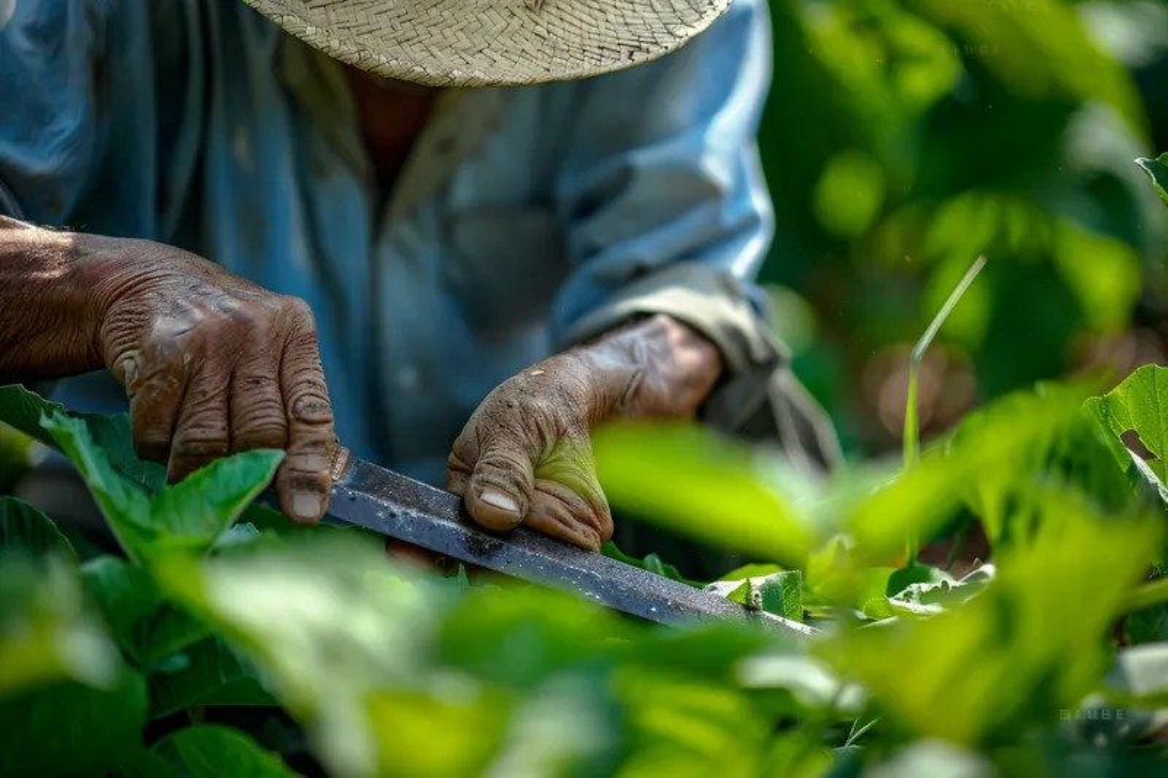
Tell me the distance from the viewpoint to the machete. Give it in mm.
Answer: 1010 mm
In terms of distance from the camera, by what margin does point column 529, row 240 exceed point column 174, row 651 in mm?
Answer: 653 mm
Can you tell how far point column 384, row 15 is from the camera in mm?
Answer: 1085 mm
